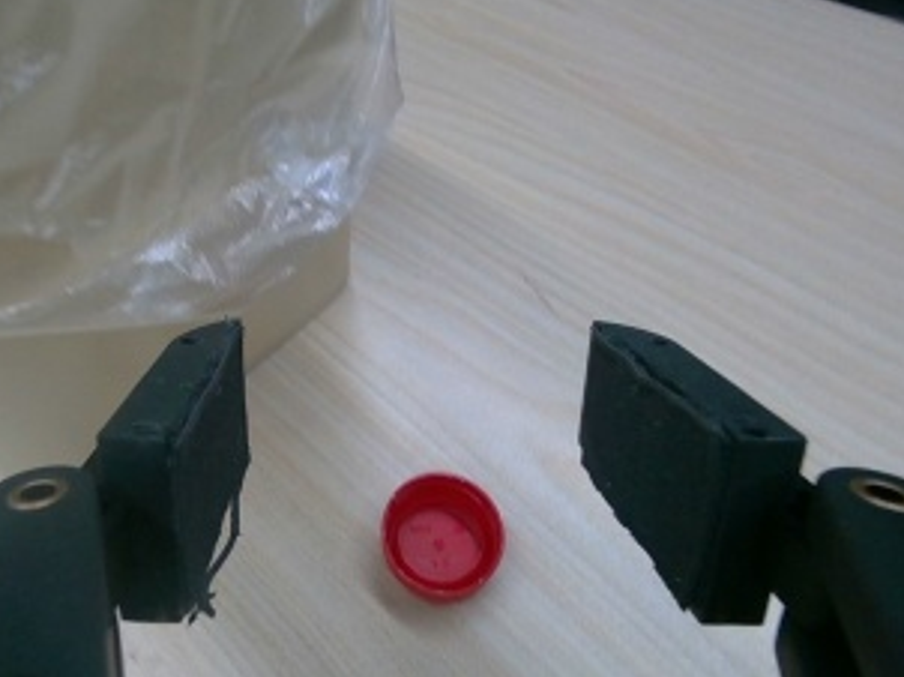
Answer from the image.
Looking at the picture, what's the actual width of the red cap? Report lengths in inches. about 1.3 in
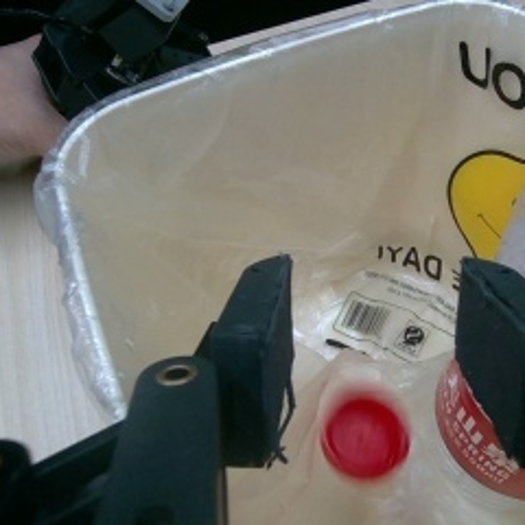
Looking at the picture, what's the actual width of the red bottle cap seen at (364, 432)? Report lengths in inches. about 1.4 in
